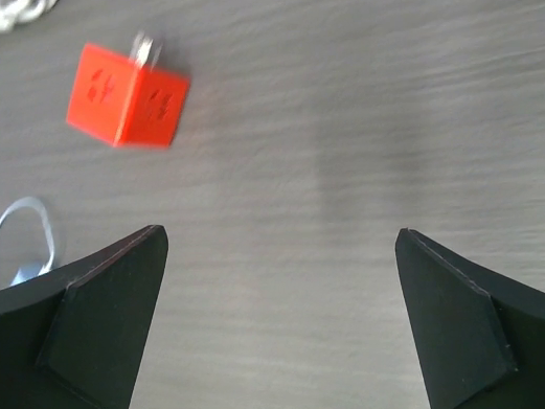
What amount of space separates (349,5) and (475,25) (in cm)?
8.2

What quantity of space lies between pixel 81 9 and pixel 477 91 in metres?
0.349

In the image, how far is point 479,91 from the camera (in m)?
0.243

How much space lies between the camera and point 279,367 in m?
0.321

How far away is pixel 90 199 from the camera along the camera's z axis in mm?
392

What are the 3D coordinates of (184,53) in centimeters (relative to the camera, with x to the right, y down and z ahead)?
(-7.2, -12.3, 33.2)

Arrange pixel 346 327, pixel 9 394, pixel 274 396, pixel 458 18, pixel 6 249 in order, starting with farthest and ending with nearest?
pixel 6 249 → pixel 274 396 → pixel 346 327 → pixel 458 18 → pixel 9 394

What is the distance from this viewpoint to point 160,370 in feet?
1.226

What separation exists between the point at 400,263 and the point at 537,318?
0.257 ft

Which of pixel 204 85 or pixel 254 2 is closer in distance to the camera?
pixel 254 2

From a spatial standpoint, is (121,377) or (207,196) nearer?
(121,377)

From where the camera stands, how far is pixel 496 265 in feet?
0.817

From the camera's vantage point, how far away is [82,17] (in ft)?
1.235

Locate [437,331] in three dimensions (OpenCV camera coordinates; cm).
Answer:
(4.4, 3.4, 10.9)

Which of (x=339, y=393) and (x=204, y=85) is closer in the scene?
(x=339, y=393)

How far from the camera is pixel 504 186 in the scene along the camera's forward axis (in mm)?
243

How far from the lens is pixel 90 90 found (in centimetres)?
29.9

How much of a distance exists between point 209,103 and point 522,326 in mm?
292

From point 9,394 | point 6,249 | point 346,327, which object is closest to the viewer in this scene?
point 9,394

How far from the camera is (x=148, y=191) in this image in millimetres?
361

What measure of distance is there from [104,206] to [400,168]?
0.883 feet

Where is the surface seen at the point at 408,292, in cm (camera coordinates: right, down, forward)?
(4.5, 2.9, 13.5)

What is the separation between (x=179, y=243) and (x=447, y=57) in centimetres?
24.8
